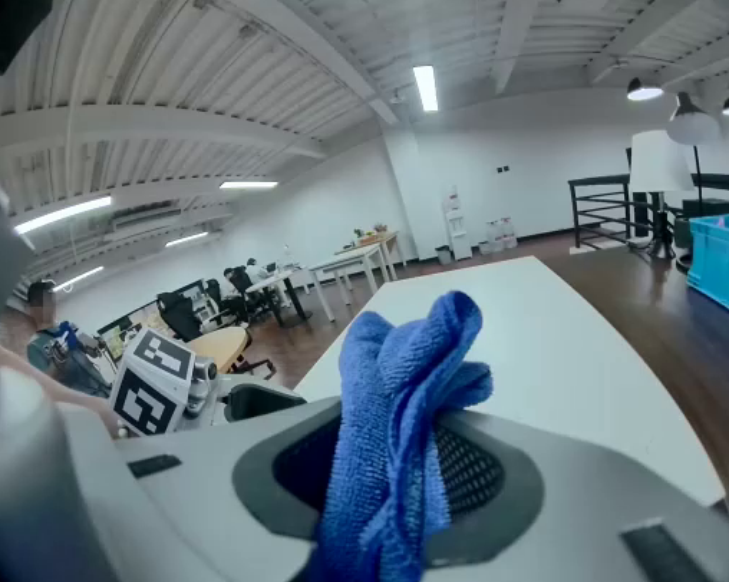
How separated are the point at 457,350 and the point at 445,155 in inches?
161.69

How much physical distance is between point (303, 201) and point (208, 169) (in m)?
1.96

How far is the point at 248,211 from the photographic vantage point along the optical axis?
4.97 meters

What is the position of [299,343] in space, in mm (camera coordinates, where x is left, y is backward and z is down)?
(816, -2619, 647)

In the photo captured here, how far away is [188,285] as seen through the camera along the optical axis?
4782 millimetres

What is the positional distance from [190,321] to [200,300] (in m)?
4.25

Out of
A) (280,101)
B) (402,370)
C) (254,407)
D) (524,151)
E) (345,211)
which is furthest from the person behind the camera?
(345,211)

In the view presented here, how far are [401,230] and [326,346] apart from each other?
8.786ft

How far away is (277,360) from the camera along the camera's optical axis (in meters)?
2.37

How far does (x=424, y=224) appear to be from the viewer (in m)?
3.65

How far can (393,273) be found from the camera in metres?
3.70

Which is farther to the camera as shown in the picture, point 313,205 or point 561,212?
point 313,205

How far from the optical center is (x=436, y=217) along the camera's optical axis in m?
3.52

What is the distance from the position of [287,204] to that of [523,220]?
15.619 feet

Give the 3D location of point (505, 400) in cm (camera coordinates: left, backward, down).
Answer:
(-18.2, -22.9, 14.6)

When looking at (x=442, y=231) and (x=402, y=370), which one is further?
(x=442, y=231)

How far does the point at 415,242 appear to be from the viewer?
150.76 inches

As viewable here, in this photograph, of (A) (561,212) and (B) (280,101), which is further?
(A) (561,212)

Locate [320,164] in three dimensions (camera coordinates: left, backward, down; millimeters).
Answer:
(930, -4025, -2574)

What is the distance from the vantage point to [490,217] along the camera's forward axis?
327.2 centimetres

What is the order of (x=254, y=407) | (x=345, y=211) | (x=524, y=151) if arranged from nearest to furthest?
(x=254, y=407) < (x=524, y=151) < (x=345, y=211)

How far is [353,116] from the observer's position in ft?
10.49

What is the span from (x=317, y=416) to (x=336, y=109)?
404.3 centimetres
